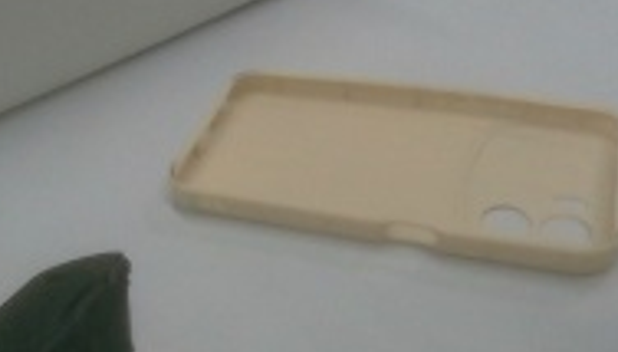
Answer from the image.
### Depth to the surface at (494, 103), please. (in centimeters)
29.8 centimeters.

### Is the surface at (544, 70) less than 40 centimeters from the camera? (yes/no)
Yes.

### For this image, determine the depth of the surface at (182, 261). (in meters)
0.257 meters.

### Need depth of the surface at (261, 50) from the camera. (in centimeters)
35.5 centimeters.

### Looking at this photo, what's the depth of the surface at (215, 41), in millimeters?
366 millimeters.

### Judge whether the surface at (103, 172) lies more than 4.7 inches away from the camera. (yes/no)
Yes.

